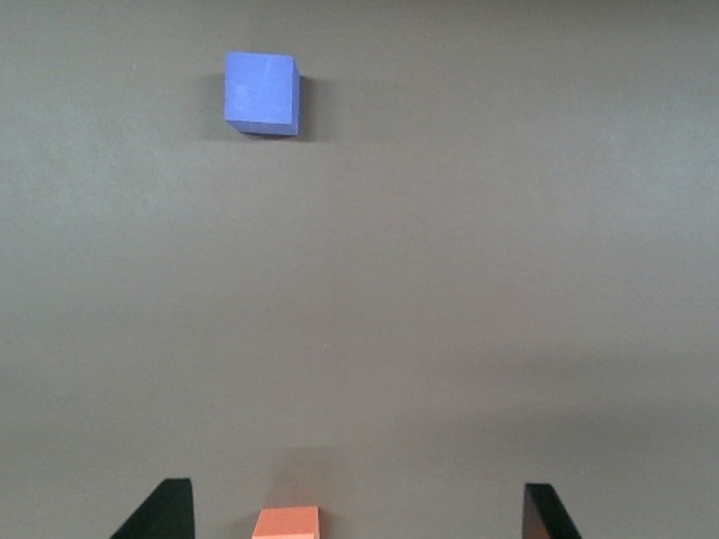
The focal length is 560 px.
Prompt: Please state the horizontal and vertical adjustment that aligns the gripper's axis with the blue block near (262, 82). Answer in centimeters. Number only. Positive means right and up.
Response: (-10.8, 20.2)

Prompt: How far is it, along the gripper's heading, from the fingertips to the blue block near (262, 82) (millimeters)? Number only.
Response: 359

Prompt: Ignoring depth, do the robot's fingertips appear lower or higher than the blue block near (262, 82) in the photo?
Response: lower

